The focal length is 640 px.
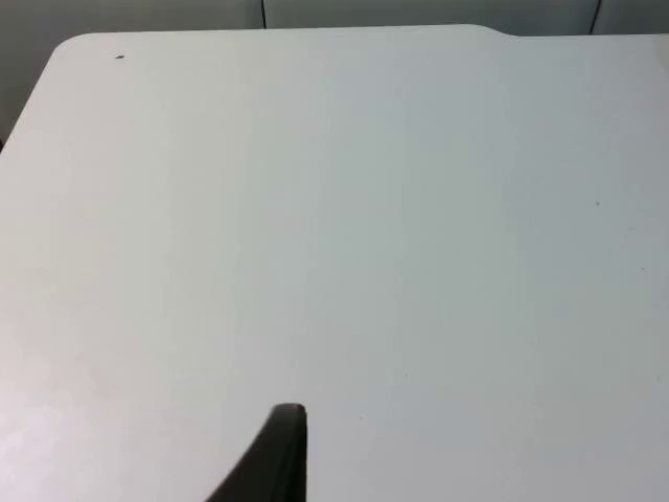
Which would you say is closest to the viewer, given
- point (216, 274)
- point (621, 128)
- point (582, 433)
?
point (582, 433)

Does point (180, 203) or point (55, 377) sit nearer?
point (55, 377)

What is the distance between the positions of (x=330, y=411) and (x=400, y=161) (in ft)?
0.878

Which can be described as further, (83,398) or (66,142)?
(66,142)

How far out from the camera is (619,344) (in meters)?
0.466

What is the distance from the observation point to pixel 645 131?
0.626 meters

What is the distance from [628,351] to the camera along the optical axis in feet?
1.515

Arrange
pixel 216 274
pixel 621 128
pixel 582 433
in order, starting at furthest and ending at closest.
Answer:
1. pixel 621 128
2. pixel 216 274
3. pixel 582 433

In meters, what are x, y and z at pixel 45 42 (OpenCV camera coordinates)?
(-0.390, -0.293, 0.861)

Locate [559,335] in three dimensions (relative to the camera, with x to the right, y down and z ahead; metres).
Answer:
(0.162, 0.053, 0.473)

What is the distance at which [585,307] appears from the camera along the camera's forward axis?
48.8 cm

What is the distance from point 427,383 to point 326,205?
7.69 inches

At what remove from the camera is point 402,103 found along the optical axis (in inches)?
26.33

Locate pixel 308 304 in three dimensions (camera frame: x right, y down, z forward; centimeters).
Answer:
(-2.3, 3.3, 49.8)

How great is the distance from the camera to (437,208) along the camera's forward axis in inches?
22.20

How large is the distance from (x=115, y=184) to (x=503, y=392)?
0.390 m

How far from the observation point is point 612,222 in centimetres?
54.7

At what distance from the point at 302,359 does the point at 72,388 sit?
163 millimetres

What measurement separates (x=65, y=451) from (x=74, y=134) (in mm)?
349

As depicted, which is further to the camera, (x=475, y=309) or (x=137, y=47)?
(x=137, y=47)

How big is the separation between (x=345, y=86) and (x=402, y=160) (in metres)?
0.137

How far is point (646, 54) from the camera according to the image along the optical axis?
71.3 centimetres

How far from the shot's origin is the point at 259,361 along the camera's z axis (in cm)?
46.6
